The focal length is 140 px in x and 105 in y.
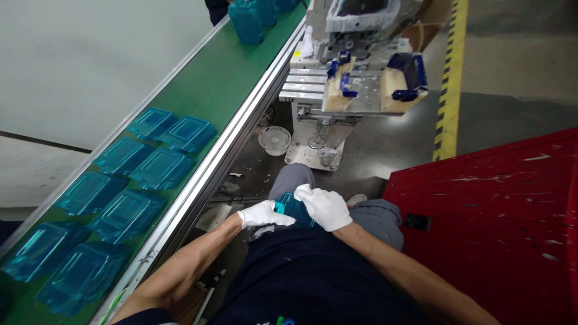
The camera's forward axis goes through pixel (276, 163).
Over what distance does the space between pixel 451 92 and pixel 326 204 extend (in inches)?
77.36

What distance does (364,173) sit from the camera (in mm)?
1118

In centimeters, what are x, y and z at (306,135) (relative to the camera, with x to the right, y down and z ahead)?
(20.9, -25.6, 98.4)

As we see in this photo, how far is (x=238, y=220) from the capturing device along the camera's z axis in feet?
1.053

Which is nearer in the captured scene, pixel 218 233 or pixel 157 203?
pixel 218 233

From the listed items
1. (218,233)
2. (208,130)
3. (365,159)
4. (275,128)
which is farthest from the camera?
(365,159)

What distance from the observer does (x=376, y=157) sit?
45.25 inches

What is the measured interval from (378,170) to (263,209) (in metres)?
1.145

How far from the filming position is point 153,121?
0.411 meters

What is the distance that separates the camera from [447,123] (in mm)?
1183

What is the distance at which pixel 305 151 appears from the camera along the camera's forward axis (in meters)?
1.070

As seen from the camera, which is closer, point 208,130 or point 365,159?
point 208,130

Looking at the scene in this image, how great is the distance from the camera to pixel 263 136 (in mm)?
1079

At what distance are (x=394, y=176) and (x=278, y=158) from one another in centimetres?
84.2

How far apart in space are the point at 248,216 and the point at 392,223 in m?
0.474

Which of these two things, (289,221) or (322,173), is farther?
(322,173)

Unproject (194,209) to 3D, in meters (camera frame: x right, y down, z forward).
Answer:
(-0.217, 0.163, 0.371)

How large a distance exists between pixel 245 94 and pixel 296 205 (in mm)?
495

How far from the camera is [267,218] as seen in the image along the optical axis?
329mm

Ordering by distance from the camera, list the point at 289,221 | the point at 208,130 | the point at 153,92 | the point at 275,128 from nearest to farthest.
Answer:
1. the point at 289,221
2. the point at 208,130
3. the point at 153,92
4. the point at 275,128

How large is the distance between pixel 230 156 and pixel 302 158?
28.10 inches

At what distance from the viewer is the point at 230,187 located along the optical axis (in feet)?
3.868

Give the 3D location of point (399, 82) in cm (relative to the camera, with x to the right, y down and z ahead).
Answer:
(22.1, -19.2, 25.2)
